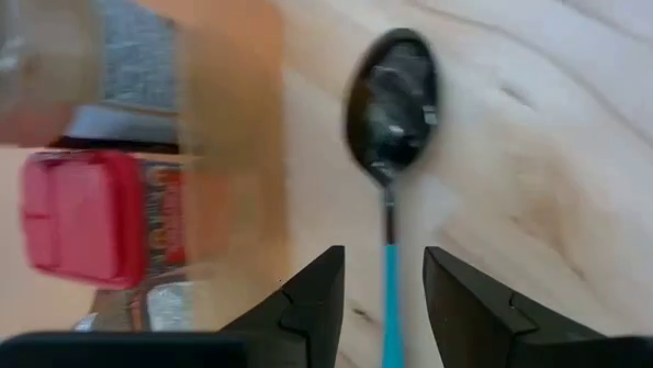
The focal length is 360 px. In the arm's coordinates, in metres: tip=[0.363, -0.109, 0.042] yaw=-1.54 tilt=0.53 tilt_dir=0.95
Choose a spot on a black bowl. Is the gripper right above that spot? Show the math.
Black bowl: at (394, 104)
Going straight down, the gripper lands at: (427, 235)
Error right in the image ≈ -0.010 m
Error up in the image ≈ 0.055 m
Image right, in the arm's axes = (cos(yaw), sin(yaw)) = (cos(-1.54), sin(-1.54)) = (0.031, -1.000)
Image up, in the arm's axes = (-sin(yaw), cos(yaw)) = (1.000, 0.031)
Move = error right × image right + error up × image up = -0.010 × (0.031, -1.000) + 0.055 × (1.000, 0.031) = (0.055, 0.012) m
Goal = tip + move = (0.363, -0.109) + (0.055, 0.012) = (0.418, -0.097) m
Length of the move = √(0.055² + 0.012²) = 0.056 m
Lined up (within 0.02 m)? 0.056 ≥ 0.02, so no
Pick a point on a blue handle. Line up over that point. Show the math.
Blue handle: at (391, 320)
Going straight down, the gripper lands at: (427, 235)
Error right in the image ≈ -0.015 m
Error up in the image ≈ -0.040 m
Image right, in the arm's axes = (cos(yaw), sin(yaw)) = (cos(-1.54), sin(-1.54)) = (0.031, -1.000)
Image up, in the arm's axes = (-sin(yaw), cos(yaw)) = (1.000, 0.031)
Move = error right × image right + error up × image up = -0.015 × (0.031, -1.000) + (-0.040) × (1.000, 0.031) = (-0.040, 0.014) m
Goal = tip + move = (0.363, -0.109) + (-0.040, 0.014) = (0.323, -0.095) m
Length of the move = √((-0.040)² + 0.014²) = 0.042 m
Lined up before the move (within 0.02 m)? 0.042 ≥ 0.02, so no
